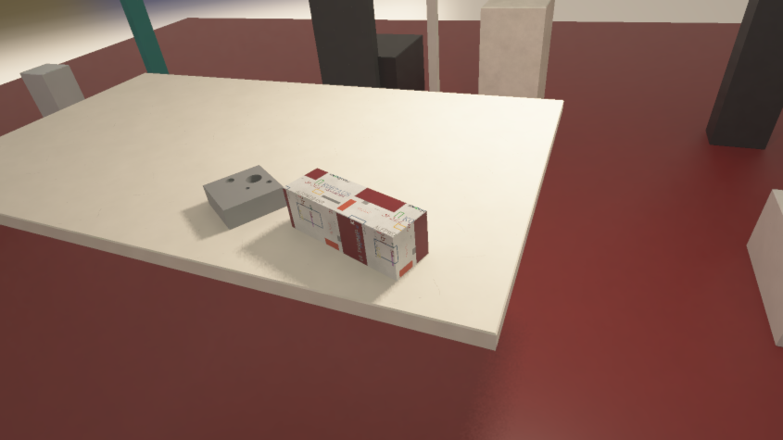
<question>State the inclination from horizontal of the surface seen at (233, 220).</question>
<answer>90 degrees.</answer>
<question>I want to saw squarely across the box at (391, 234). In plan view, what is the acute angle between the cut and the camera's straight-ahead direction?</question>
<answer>40 degrees.</answer>
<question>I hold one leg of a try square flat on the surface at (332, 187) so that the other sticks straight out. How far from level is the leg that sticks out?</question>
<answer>90 degrees.</answer>
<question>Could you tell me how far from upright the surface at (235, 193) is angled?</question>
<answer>90 degrees.</answer>
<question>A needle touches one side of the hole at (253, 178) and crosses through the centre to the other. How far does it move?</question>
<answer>1.1 inches.</answer>
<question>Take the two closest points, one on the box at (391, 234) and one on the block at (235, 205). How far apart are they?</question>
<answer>2.1 inches.</answer>
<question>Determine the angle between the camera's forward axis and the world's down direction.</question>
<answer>55 degrees.</answer>
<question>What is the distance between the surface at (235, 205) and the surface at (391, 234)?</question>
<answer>11.5 inches.</answer>
